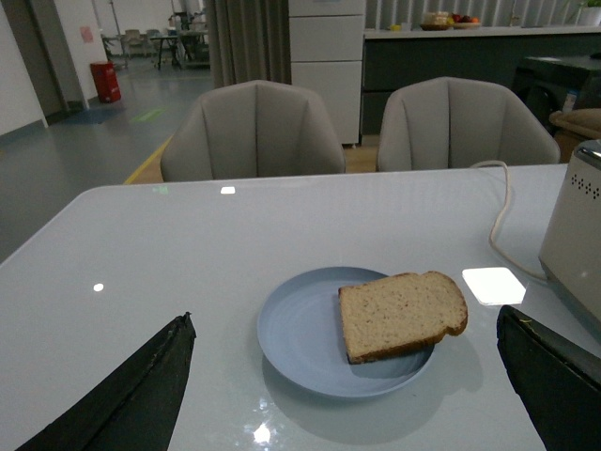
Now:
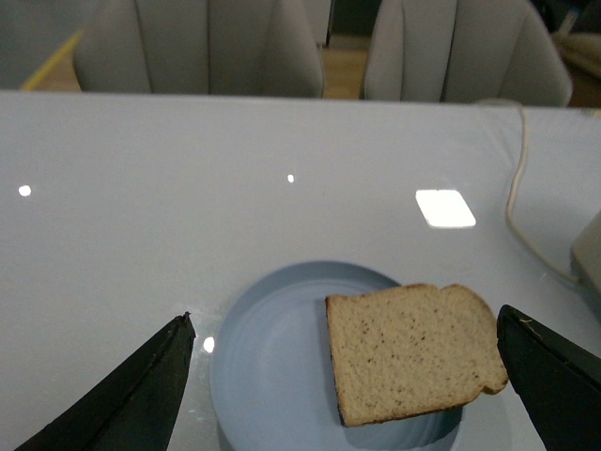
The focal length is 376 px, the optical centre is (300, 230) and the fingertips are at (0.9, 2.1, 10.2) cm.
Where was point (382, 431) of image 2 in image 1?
[379, 369]
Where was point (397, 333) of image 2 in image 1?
[388, 304]
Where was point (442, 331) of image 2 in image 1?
[420, 299]
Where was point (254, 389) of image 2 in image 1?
[288, 345]
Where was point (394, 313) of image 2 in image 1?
[387, 292]
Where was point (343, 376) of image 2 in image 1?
[349, 331]
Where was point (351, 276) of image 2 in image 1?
[361, 277]
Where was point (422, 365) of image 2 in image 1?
[404, 320]
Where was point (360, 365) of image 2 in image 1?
[361, 324]
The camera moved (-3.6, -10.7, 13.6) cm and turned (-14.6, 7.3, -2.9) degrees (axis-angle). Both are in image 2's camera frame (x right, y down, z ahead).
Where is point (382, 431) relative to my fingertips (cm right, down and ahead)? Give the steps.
Match in image 1: (379, 369)
Lens distortion: small
Corrected for the turn = (379, 369) rotated by (14.6, -7.3, 2.9) degrees = (322, 268)
Shift in y = 268 - 431 = -163 px
Pixels from centre = 268 - 230 = 38 px
Depth = (focal length * move down - pixels from centre * move ahead) / shift = (376 * (-10.7) - 38 * 13.6) / (-163) = (-4023.2 - 516.8) / (-163) = -4540 / (-163) = 27.9 cm
Right of the camera ~ 6.1 cm
Down from the camera ~ 15.1 cm
Offset = (right, down, depth) - fingertips = (6.1, 15.1, 27.9) - (0.9, 2.1, 10.2) = (5.2, 13.0, 17.7) cm
Between the fingers? no
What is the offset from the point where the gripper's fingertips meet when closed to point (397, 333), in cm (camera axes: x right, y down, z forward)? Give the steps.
Match in image 1: (388, 304)
Lens distortion: small
Corrected for the turn = (388, 304) rotated by (14.6, -7.3, 2.9) degrees = (336, 210)
Shift in y = 210 - 333 = -123 px
Pixels from centre = 210 - 230 = -20 px
Depth = (focal length * move down - pixels from centre * move ahead) / shift = (376 * (-10.7) - (-20) * 13.6) / (-123) = (-4023.2 - (-272)) / (-123) = -3751.2 / (-123) = 30.5 cm
Right of the camera = (x - centre x) * depth / focal length = (397 - 300) * 30.5 / 376 = 7.9 cm
Down from the camera = (y - centre y) * depth / focal length = (333 - 230) * 30.5 / 376 = 8.4 cm
Offset = (right, down, depth) - fingertips = (7.9, 8.4, 30.5) - (0.9, 2.1, 10.2) = (7.0, 6.3, 20.3) cm
Between the fingers? no
